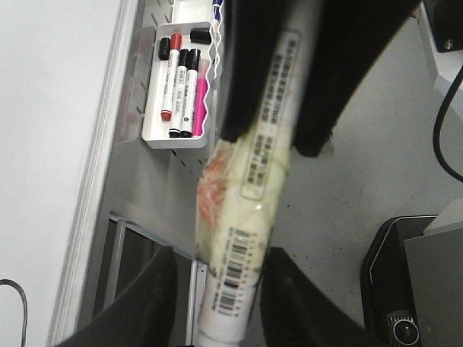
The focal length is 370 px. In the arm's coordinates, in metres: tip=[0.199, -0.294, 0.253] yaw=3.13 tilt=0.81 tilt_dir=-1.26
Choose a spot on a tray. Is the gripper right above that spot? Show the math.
Tray: at (178, 84)
Where the gripper would land: (218, 274)
Error right in the image ~ -0.148 m
Error up in the image ~ 0.289 m
Image right, in the arm's axes = (cos(yaw), sin(yaw)) = (cos(3.13), sin(3.13)) = (-1.000, 0.012)
Image up, in the arm's axes = (-sin(yaw), cos(yaw)) = (-0.012, -1.000)
Move = error right * image right + error up * image up = -0.148 * (-1.000, 0.012) + 0.289 * (-0.012, -1.000) = (0.145, -0.291) m
Goal = tip + move = (0.199, -0.294) + (0.145, -0.291) = (0.344, -0.585) m
Distance to move = sqrt(0.145**2 + (-0.291)**2) = 0.325 m
Lined up (within 0.02 m)? 0.325 >= 0.02, so no
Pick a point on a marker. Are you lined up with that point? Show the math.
Marker: at (202, 97)
Where the gripper would land: (218, 274)
Error right in the image ~ -0.113 m
Error up in the image ~ 0.266 m
Image right, in the arm's axes = (cos(yaw), sin(yaw)) = (cos(3.13), sin(3.13)) = (-1.000, 0.012)
Image up, in the arm's axes = (-sin(yaw), cos(yaw)) = (-0.012, -1.000)
Move = error right * image right + error up * image up = -0.113 * (-1.000, 0.012) + 0.266 * (-0.012, -1.000) = (0.110, -0.267) m
Goal = tip + move = (0.199, -0.294) + (0.110, -0.267) = (0.309, -0.561) m
Distance to move = sqrt(0.110**2 + (-0.267)**2) = 0.289 m
Lined up (within 0.02 m)? 0.289 >= 0.02, so no
